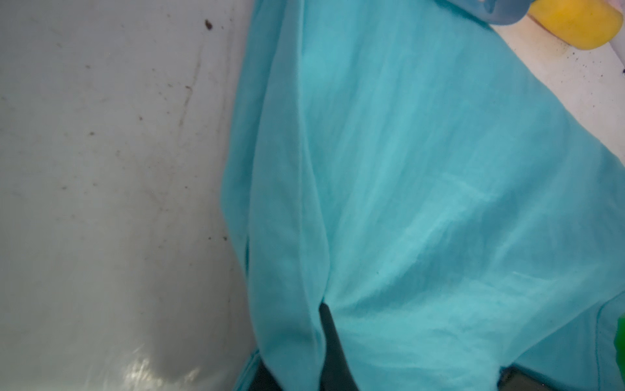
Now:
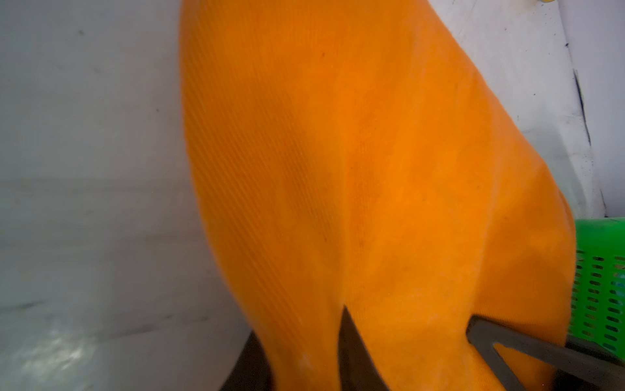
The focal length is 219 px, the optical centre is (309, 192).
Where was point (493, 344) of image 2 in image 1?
out of view
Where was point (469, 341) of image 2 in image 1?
out of view
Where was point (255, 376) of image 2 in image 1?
on the gripper
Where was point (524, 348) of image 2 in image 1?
out of view
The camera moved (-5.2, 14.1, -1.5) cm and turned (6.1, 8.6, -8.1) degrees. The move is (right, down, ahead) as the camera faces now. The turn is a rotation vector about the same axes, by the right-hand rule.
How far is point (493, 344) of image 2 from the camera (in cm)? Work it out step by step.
In image 1: out of view, so can't triangulate
Depth ≈ 14.0 cm
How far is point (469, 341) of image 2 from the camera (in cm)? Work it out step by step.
In image 1: out of view, so can't triangulate
Depth ≈ 14.1 cm
